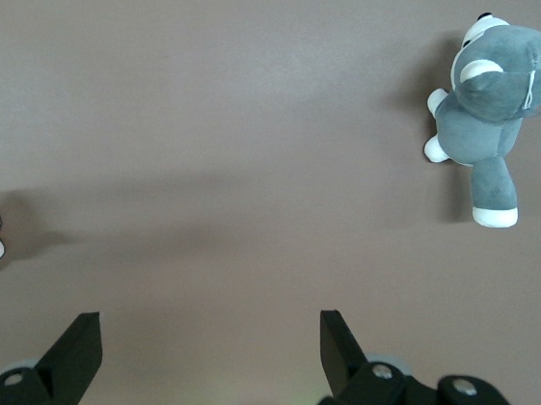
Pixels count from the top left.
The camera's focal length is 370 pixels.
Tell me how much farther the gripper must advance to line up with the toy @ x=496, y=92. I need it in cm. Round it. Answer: approx. 28 cm
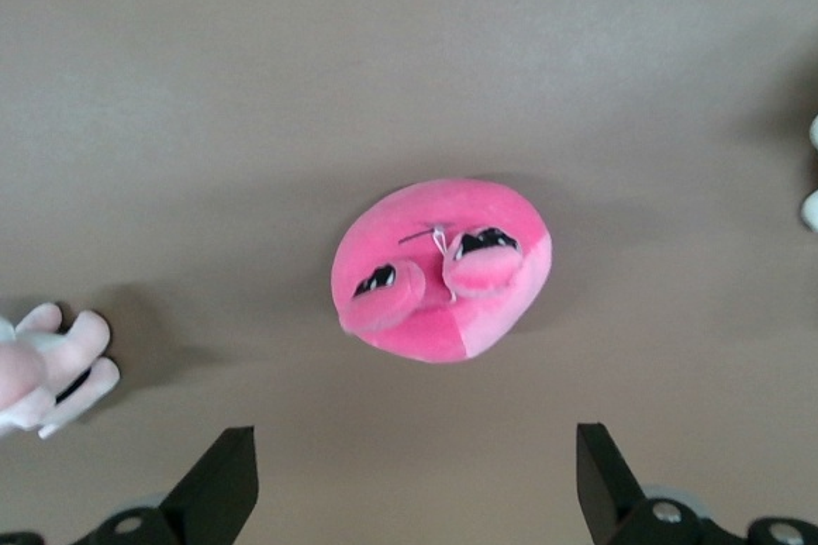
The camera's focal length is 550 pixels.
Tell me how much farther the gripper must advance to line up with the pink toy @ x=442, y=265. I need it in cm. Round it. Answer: approx. 21 cm
